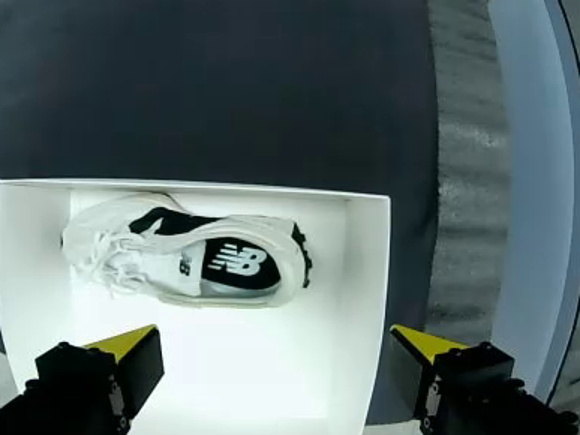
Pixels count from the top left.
[INFO] the shoe at x=137, y=242 breadth: 9.0cm
[INFO] the shoe at x=137, y=242-the white shoebox at x=257, y=407 closer to camera: the shoe
[INFO] true distance the white shoebox at x=257, y=407 to the shoe at x=137, y=242: 26.8cm
